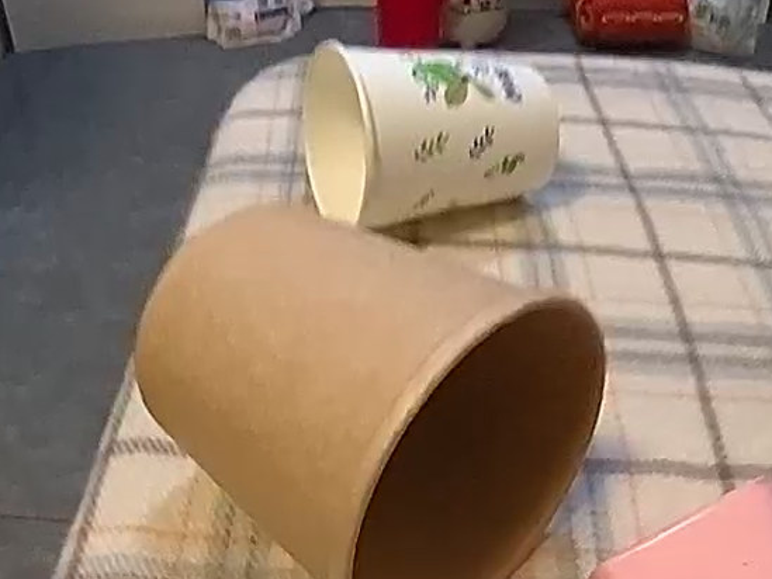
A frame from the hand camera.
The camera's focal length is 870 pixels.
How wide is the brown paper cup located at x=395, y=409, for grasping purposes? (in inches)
2.8 inches

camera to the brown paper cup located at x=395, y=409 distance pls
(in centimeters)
15.4 centimeters

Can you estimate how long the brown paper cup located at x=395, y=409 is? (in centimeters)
11.6 centimeters

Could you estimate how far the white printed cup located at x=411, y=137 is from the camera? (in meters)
0.281 meters

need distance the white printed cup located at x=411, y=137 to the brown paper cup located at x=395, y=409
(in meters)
0.155 meters

